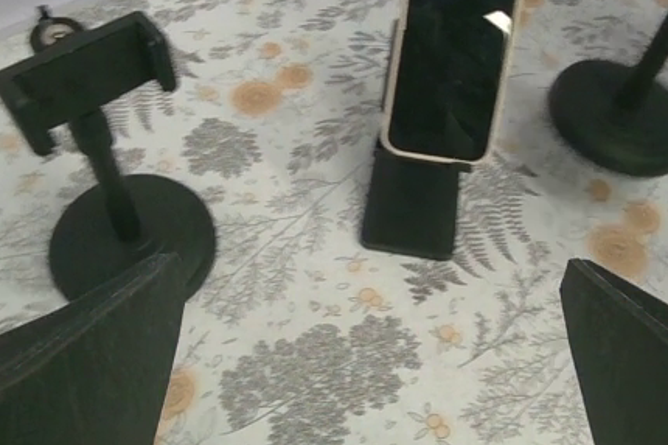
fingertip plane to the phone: 10.4 inches.
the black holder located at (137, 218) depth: 17.2 inches.
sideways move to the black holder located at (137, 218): 6.3 inches to the left.
